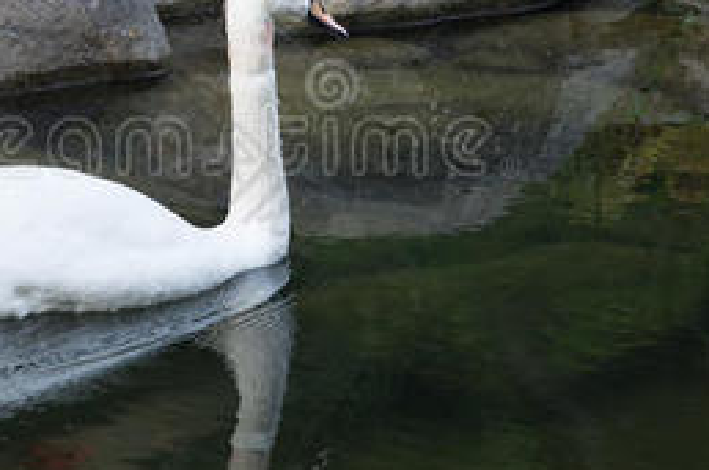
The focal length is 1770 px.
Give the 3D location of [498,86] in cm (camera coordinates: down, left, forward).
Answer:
(-62, -60, 742)

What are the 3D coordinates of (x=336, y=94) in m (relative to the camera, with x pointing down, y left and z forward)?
(-0.57, 0.07, 7.27)

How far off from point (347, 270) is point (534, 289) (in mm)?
537

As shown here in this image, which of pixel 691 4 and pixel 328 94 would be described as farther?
pixel 691 4

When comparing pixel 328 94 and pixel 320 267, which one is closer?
pixel 320 267

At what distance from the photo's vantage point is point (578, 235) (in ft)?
17.7

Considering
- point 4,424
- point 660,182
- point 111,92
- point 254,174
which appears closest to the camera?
point 4,424

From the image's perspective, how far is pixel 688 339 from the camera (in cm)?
450

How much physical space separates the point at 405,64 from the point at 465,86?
1.66 ft

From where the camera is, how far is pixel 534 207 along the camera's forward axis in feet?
18.7

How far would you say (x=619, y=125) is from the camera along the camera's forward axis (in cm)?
685

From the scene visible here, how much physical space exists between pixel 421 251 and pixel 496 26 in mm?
3659

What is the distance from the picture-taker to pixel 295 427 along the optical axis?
3.96 metres

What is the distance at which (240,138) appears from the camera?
503 centimetres

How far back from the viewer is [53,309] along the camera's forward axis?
4601mm

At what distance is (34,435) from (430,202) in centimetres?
220

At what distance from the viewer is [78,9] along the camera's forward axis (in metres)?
7.28

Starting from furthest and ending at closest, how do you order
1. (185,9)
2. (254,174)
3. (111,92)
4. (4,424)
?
(185,9), (111,92), (254,174), (4,424)

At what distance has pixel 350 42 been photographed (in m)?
8.34

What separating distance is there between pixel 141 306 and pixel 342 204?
1.19 m

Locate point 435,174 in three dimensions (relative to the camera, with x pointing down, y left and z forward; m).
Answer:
(-0.21, -0.27, 6.08)

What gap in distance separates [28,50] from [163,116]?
74 centimetres

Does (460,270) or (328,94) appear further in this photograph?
(328,94)
